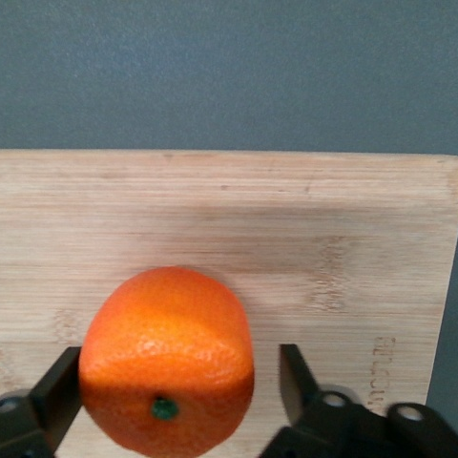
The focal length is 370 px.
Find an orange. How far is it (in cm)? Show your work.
Location: (167, 358)
Edge pixels: (79, 362), (253, 362)
Apparent span = 253 - 79 = 174 px
Physical span ≈ 6.0 cm
Distance from the camera = focal length · physical span / apparent span = 370 · 6.0 / 174 = 12.8 cm
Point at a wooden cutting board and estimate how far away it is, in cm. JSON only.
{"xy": [186, 210], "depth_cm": 16.2}
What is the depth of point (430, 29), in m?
0.154
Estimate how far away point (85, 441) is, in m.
0.196
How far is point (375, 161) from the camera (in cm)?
15.6
